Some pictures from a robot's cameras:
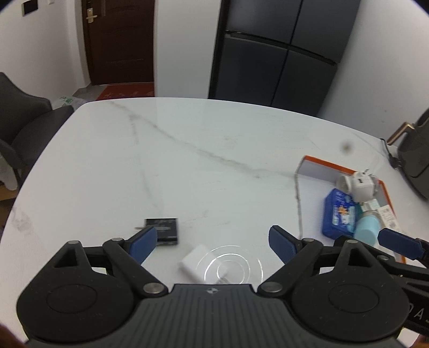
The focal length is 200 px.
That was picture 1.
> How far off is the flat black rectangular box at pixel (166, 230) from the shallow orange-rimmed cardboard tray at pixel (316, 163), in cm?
29.2 centimeters
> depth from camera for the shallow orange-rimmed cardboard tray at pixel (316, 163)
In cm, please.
34.7 centimeters
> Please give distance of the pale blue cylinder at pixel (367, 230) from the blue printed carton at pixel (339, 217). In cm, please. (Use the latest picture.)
6.0 centimeters
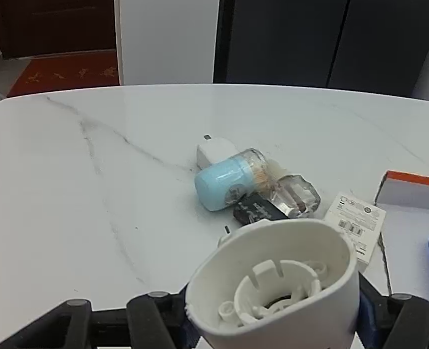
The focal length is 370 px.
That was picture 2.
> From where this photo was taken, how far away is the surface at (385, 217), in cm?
35.1 centimeters
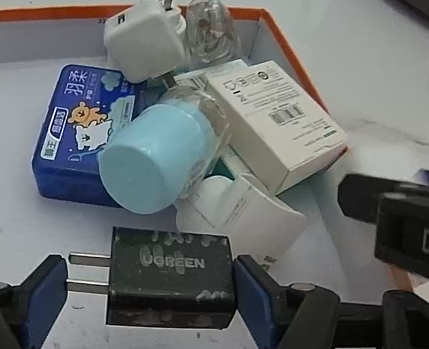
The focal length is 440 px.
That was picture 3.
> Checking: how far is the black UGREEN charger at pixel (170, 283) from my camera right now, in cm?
14.1 centimeters
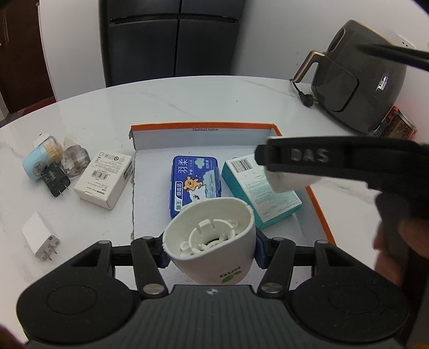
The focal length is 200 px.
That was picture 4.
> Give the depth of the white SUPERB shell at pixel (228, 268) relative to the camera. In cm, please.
10.2 centimeters
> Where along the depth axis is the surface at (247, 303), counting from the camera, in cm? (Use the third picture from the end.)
11.6 centimeters
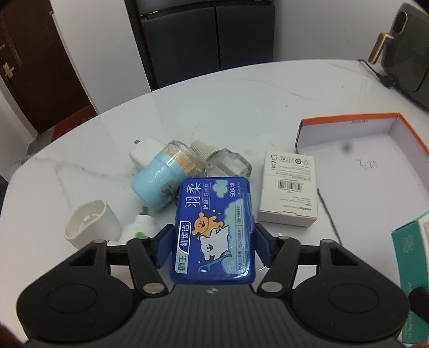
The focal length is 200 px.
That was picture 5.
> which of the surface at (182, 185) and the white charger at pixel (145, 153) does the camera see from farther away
the white charger at pixel (145, 153)
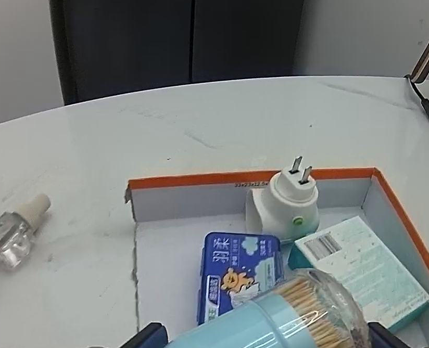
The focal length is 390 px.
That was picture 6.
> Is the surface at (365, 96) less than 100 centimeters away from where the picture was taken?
yes
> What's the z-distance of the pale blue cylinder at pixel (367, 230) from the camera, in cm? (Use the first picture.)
22.8 centimeters
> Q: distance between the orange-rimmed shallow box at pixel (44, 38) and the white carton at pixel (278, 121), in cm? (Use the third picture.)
18.5 centimeters
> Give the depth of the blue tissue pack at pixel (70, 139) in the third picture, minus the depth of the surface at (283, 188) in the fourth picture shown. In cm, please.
7.9 centimeters
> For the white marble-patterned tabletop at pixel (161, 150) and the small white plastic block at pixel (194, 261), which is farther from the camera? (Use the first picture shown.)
the white marble-patterned tabletop
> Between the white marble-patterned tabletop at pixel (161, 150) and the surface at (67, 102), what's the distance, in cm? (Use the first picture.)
167.3 centimeters
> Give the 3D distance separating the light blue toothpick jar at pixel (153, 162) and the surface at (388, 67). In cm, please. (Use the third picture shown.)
33.3 centimeters
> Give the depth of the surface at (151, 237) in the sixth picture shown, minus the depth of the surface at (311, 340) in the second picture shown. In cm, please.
24.0 centimeters
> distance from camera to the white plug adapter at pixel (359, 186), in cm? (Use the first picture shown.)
28.1 centimeters
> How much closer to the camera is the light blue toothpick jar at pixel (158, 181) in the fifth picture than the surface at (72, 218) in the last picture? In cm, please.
16.6 centimeters
